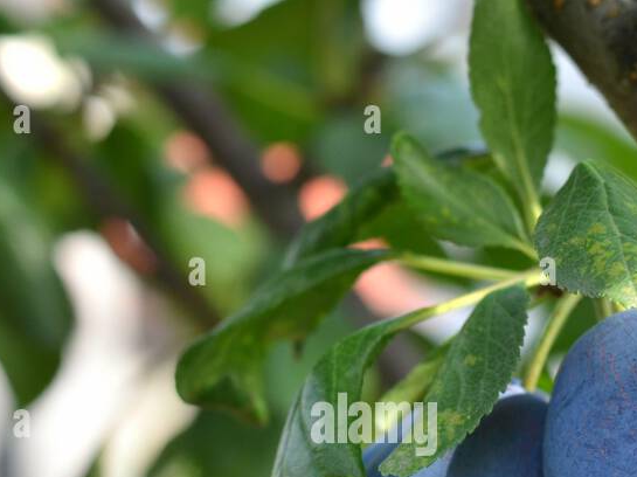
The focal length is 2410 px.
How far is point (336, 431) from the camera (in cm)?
28.4
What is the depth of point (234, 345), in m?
0.319
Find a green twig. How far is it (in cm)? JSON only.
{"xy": [549, 340], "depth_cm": 31.5}
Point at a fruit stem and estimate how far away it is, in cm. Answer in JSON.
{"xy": [456, 268], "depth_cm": 31.7}
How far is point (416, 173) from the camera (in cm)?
31.5
